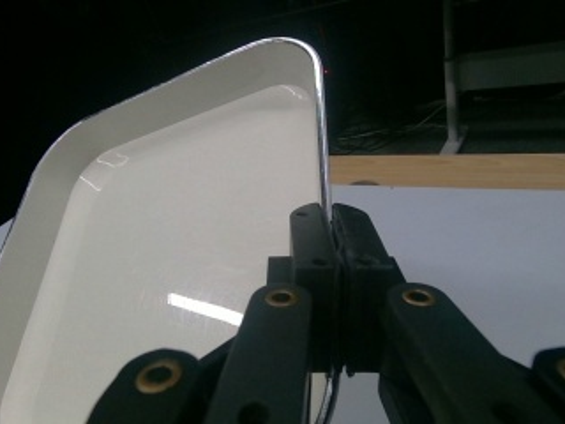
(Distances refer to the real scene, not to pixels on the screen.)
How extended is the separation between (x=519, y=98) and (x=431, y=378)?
7.016 ft

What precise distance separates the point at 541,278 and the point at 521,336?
0.177 ft

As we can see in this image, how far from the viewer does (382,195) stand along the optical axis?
397 mm

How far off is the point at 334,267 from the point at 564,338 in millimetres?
228

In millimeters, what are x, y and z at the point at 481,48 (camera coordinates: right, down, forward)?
(776, -638, 1468)

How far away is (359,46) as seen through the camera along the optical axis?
175.7 cm

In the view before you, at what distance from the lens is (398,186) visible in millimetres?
401

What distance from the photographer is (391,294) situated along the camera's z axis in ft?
0.231

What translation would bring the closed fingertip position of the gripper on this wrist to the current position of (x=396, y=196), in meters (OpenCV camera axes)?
(0.104, -0.022, 0.276)

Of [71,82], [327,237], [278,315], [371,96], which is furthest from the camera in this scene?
[371,96]

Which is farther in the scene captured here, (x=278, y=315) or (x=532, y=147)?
(x=532, y=147)

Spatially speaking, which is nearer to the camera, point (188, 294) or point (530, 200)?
point (188, 294)

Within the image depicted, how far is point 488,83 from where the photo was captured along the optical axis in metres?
1.493

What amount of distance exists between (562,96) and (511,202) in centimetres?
185.4

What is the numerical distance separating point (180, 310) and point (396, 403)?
0.403ft

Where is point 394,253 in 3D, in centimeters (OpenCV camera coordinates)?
(9.5, 3.5, 32.4)

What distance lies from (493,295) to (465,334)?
0.239 meters

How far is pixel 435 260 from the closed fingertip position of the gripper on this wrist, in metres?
0.225

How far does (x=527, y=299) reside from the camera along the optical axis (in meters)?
0.253

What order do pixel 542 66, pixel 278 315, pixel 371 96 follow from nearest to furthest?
1. pixel 278 315
2. pixel 542 66
3. pixel 371 96

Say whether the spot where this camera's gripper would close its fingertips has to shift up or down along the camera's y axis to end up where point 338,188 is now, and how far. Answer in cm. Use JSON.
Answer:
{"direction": "up", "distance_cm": 3.3}

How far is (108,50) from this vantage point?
135.3 centimetres

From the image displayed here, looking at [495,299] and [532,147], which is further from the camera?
[532,147]

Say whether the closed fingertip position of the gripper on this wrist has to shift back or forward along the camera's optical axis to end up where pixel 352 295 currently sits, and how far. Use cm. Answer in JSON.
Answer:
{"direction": "back", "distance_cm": 3.5}

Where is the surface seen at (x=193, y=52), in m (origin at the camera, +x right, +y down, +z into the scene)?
(-0.370, -0.666, 1.605)

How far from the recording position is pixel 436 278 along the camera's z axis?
290 mm

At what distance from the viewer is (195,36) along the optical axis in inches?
62.55
